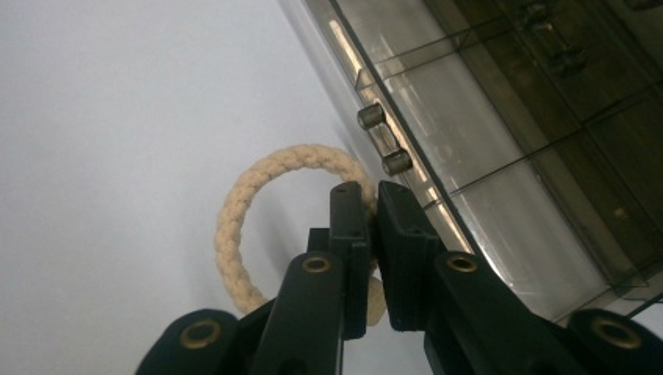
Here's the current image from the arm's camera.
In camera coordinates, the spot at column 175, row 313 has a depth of 5 in.
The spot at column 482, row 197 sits 7 in from the camera.
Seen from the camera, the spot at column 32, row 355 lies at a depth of 5 in.
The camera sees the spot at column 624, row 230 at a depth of 6 in.
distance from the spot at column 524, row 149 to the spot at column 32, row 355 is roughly 9 in
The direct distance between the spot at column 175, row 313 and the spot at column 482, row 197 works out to 6 in.
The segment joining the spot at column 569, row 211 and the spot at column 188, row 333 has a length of 7 in.
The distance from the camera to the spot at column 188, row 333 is 2 in.
